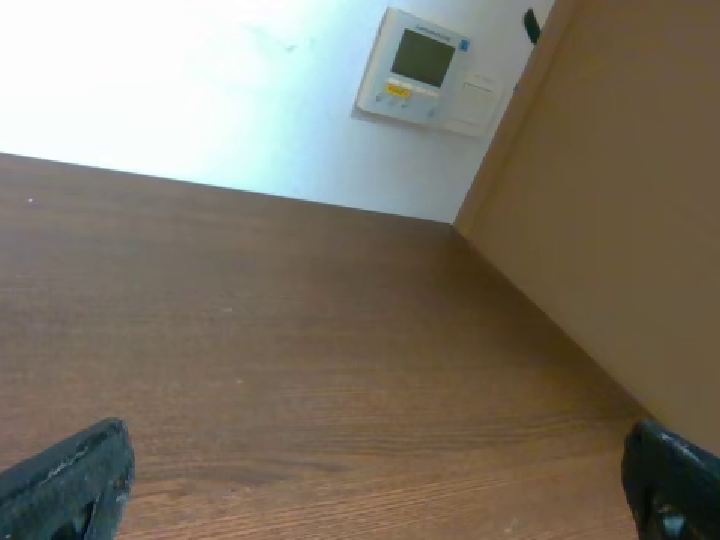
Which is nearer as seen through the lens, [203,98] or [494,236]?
[203,98]

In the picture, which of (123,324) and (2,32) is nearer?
(123,324)

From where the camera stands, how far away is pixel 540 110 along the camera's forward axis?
682 millimetres

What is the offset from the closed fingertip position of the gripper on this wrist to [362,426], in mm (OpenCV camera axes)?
(0, 78, 256)

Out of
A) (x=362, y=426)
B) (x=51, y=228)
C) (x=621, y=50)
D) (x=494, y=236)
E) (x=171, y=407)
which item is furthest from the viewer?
(x=494, y=236)

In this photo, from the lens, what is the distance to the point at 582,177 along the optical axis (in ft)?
2.010

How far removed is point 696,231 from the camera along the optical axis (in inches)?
19.28

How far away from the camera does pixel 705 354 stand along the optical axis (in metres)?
0.471

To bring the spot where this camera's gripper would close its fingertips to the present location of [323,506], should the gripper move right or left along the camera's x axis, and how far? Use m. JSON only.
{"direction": "left", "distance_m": 0.024}

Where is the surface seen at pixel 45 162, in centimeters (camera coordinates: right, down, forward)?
(-33.8, -11.5, 52.8)

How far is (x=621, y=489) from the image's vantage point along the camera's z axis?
0.386 m

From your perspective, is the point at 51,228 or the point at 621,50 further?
the point at 621,50

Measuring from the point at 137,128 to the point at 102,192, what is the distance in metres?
0.089

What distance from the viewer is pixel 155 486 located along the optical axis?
0.262 meters

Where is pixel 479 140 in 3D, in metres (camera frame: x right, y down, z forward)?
(0.184, -0.200, 0.745)

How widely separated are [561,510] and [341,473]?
167 millimetres

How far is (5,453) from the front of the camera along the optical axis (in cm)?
25.1

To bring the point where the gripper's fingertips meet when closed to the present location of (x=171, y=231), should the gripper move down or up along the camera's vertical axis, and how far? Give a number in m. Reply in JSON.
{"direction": "up", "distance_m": 0.073}

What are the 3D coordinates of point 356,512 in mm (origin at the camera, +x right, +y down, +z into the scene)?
(-2, 144, 289)

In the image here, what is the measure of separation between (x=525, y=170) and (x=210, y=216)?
0.441 m

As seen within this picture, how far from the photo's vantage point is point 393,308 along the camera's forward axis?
515mm

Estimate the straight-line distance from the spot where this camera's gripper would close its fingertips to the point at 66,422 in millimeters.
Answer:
253

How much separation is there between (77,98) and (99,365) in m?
0.334

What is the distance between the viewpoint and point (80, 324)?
34.4 centimetres

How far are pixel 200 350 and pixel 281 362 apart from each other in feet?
0.200

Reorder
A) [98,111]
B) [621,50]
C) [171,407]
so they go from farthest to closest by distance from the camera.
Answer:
1. [621,50]
2. [98,111]
3. [171,407]

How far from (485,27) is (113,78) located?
1.514 ft
